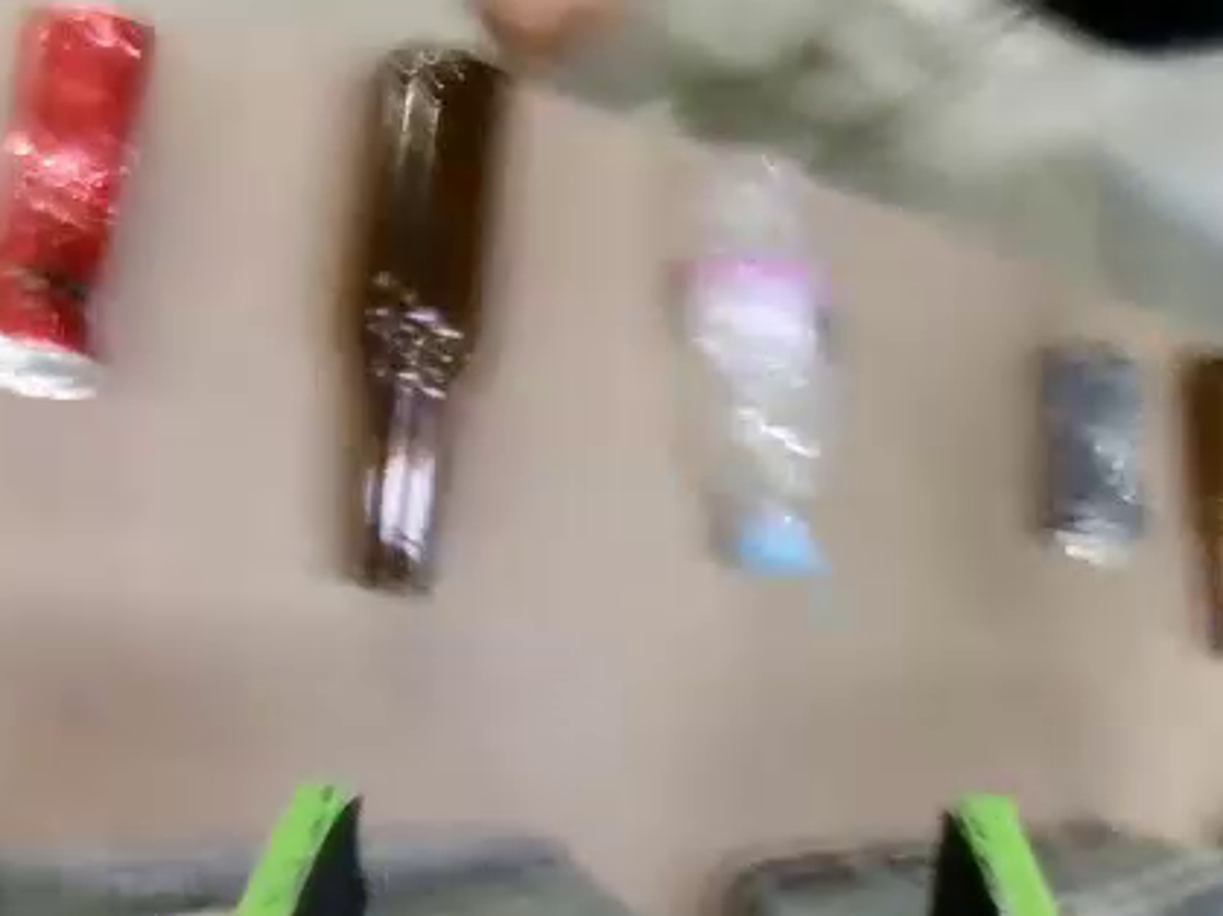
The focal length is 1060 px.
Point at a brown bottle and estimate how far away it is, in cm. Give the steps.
Pixel: (415, 293)
Opposite edges: (351, 310), (475, 323)
Span in pixels = √((475 - 351)² + (323 - 310)²) = 125 px
Physical span ≈ 4.3 cm
Distance from the camera = focal length · physical span / span in pixels = 1060 · 4.3 / 125 = 36.5 cm
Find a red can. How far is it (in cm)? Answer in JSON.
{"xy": [27, 342], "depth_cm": 29.5}
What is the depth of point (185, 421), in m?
0.360
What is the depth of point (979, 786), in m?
0.510
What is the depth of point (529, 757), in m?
0.410
